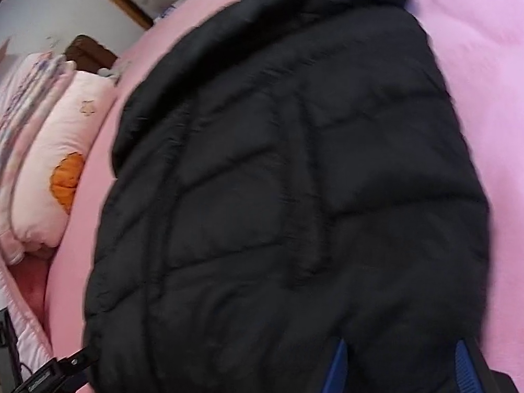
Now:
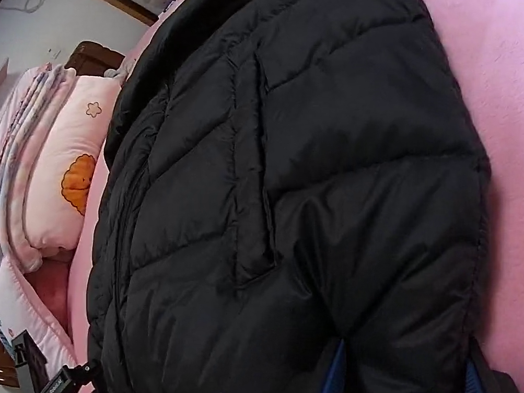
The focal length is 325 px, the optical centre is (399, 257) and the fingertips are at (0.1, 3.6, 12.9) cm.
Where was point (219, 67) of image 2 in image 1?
[260, 98]
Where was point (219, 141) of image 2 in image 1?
[269, 167]
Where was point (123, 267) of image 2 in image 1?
[154, 266]
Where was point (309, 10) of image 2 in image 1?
[349, 65]
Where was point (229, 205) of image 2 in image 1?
[284, 220]
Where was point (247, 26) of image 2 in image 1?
[287, 65]
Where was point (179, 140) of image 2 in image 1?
[218, 157]
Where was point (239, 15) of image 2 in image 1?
[276, 51]
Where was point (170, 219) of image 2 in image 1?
[218, 227]
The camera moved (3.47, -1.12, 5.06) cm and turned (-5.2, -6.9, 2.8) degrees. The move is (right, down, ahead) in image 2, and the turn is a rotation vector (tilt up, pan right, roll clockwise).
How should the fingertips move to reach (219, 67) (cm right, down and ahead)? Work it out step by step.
Same point in image 1: (260, 98)
Lens distortion: too large to triangulate
Depth ~ 18.0 cm
Right of the camera ~ -13.2 cm
Down from the camera ~ -13.9 cm
Offset = (right, down, depth) - fingertips = (-13.2, -13.9, 18.0) - (0.1, 3.6, 12.9) = (-13.3, -17.5, 5.1) cm
Between the fingers? no
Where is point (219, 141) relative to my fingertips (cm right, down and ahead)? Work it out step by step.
Same point in image 1: (269, 167)
Lens distortion: too large to triangulate
Depth ~ 15.4 cm
Right of the camera ~ -10.2 cm
Down from the camera ~ -6.5 cm
Offset = (right, down, depth) - fingertips = (-10.2, -6.5, 15.4) - (0.1, 3.6, 12.9) = (-10.3, -10.1, 2.5) cm
Between the fingers? no
